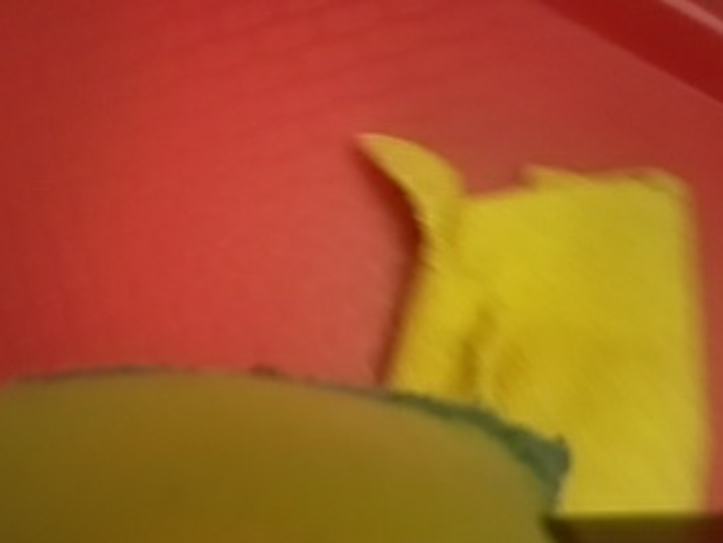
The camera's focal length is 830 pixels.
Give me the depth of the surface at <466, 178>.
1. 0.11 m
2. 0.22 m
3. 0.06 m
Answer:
2
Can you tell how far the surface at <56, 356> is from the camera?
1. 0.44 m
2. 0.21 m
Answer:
2
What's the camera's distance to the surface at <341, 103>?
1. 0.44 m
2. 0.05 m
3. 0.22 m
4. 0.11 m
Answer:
3
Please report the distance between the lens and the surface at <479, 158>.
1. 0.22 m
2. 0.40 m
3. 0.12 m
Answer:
1
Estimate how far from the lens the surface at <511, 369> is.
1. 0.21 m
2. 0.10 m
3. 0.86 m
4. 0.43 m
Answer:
1
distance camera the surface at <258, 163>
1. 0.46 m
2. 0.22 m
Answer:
2
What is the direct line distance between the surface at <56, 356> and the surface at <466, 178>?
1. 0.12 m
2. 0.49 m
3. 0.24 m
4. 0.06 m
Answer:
1
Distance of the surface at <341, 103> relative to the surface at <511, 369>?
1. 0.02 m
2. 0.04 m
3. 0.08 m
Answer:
3
